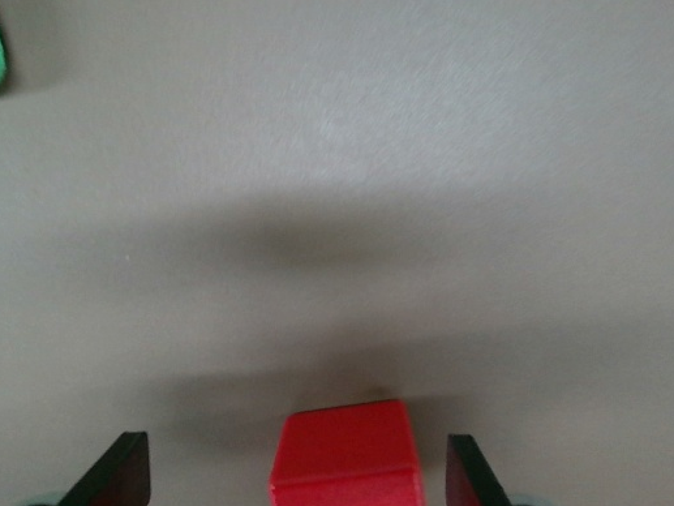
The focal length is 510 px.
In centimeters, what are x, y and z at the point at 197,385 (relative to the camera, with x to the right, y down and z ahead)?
(-5.7, 5.4, 20.6)

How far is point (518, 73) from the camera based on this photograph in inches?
7.33

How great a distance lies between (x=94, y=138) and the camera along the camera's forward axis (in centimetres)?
19.3

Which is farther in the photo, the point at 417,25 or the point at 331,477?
the point at 417,25

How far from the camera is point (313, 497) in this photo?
16.3 cm

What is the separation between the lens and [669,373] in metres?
0.201

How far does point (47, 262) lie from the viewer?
20.0cm

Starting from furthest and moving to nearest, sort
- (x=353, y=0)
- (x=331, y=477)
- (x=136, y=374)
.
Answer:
(x=136, y=374) > (x=353, y=0) > (x=331, y=477)

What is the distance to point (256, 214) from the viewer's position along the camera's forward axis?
0.642 ft

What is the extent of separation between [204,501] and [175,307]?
0.085 meters

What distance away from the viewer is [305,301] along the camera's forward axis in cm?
20.0

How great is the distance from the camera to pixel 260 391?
0.206 m

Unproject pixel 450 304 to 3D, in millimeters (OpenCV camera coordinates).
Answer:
(44, 20, 199)

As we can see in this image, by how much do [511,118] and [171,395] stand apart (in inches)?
6.83

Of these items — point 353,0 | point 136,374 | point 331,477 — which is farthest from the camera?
point 136,374

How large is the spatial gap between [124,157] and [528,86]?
0.155 m

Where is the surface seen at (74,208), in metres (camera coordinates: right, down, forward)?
(-0.103, -0.018, 0.197)

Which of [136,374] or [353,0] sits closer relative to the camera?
[353,0]

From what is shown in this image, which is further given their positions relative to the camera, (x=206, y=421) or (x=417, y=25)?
(x=206, y=421)

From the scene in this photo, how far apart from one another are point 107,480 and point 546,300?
16.2cm

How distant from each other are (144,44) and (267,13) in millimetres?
48

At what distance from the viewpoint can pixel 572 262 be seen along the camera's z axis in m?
0.195
